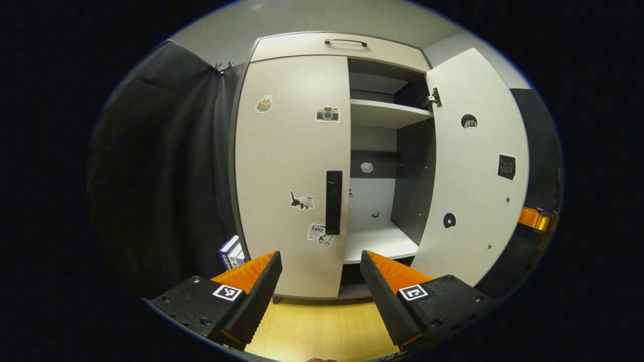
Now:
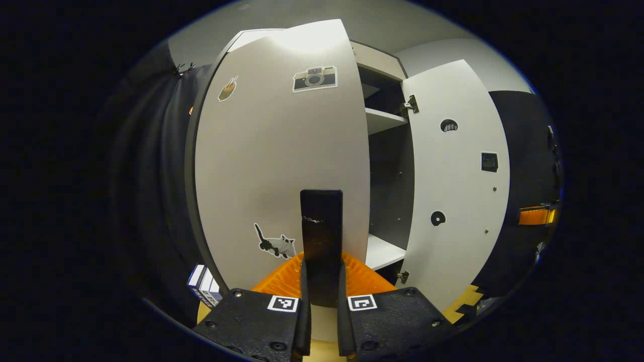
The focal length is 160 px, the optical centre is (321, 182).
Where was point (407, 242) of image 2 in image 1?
[420, 240]
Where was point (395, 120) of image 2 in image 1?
[420, 114]
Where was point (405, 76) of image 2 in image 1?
[429, 67]
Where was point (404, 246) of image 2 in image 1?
[418, 243]
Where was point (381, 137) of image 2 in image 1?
[411, 131]
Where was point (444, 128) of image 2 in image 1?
[464, 124]
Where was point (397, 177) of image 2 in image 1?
[422, 172]
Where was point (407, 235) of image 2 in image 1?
[422, 232]
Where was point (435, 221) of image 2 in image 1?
[447, 223]
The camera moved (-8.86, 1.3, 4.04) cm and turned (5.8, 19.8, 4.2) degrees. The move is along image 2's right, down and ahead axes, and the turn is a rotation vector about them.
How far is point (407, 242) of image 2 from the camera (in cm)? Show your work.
Same point in image 1: (420, 240)
Lens distortion: too large to triangulate
Depth: about 40.5 cm
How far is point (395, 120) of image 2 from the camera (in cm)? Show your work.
Same point in image 1: (420, 114)
Lens distortion: too large to triangulate
Depth: about 38.0 cm
